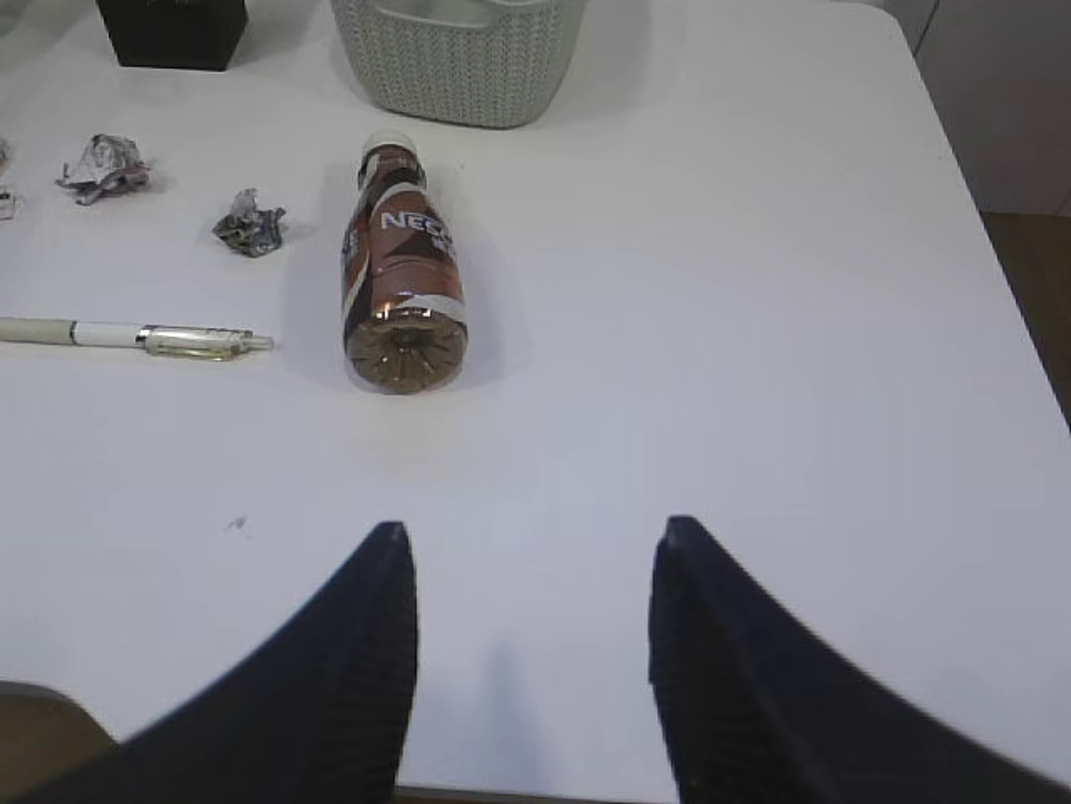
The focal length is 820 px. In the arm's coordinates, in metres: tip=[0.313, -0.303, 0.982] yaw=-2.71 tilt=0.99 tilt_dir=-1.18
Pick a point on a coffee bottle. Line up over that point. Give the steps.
Coffee bottle: pixel (404, 302)
Spot straight below the gripper: (493, 753)
Gap right in the image ≈ -0.041 m
Gap up in the image ≈ 0.178 m
Image right, in the arm's axes = (cos(yaw), sin(yaw)) = (cos(-2.71), sin(-2.71)) = (-0.908, -0.418)
Image up, in the arm's axes = (-sin(yaw), cos(yaw)) = (0.418, -0.908)
Move = gap right × image right + gap up × image up = -0.041 × (-0.908, -0.418) + 0.178 × (0.418, -0.908) = (0.112, -0.144) m
New position = tip + move = (0.313, -0.303) + (0.112, -0.144) = (0.425, -0.447) m
Length of the move = √(0.112² + (-0.144)²) = 0.182 m
Lined up to begin with (within 0.02 m)? 0.182 ≥ 0.02, so no
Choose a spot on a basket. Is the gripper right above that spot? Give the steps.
Basket: pixel (471, 62)
Spot straight below the gripper: (493, 753)
Gap right in the image ≈ -0.016 m
Gap up in the image ≈ 0.374 m
Image right, in the arm's axes = (cos(yaw), sin(yaw)) = (cos(-2.71), sin(-2.71)) = (-0.908, -0.418)
Image up, in the arm's axes = (-sin(yaw), cos(yaw)) = (0.418, -0.908)
Move = gap right × image right + gap up × image up = -0.016 × (-0.908, -0.418) + 0.374 × (0.418, -0.908) = (0.171, -0.333) m
New position = tip + move = (0.313, -0.303) + (0.171, -0.333) = (0.484, -0.636) m
Length of the move = √(0.171² + (-0.333)²) = 0.374 m
Lined up (within 0.02 m)? 0.374 ≥ 0.02, so no
